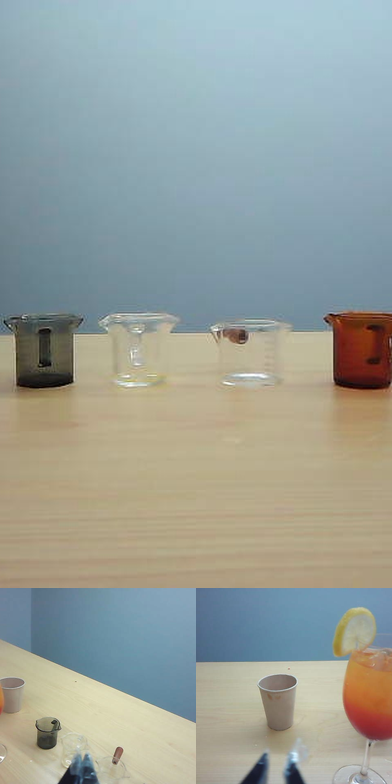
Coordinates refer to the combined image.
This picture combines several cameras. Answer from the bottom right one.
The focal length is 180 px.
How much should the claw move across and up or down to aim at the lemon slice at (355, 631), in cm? Aligning the claw with the lemon slice at (355, 631) in the end effector's frame takes 6.3 cm right and 4.1 cm up.
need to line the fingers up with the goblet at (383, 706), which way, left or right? To bring the tool in line with the goblet at (383, 706), nudge it right.
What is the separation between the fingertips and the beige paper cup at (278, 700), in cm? The beige paper cup at (278, 700) sits 23.0 cm from the gripper's fingertips.
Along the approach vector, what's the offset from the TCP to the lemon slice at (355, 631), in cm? Moving straight along its axis, the tool tip reaches the level of the lemon slice at (355, 631) after 10.8 cm.
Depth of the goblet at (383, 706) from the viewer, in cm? The range from the camera to the goblet at (383, 706) is 15.6 cm.
